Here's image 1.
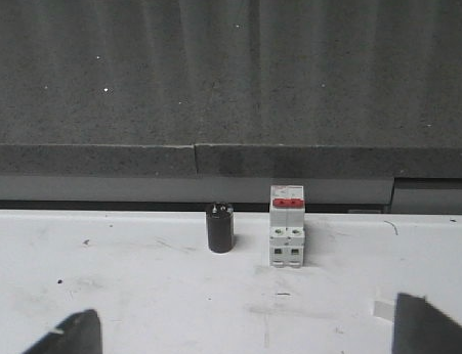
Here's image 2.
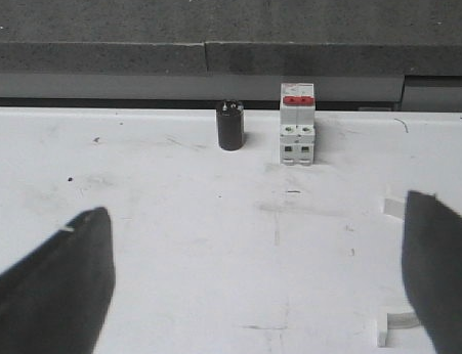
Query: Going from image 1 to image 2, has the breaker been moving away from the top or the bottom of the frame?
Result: the bottom
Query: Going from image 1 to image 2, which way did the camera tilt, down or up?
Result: down
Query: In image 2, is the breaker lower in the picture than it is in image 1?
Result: no
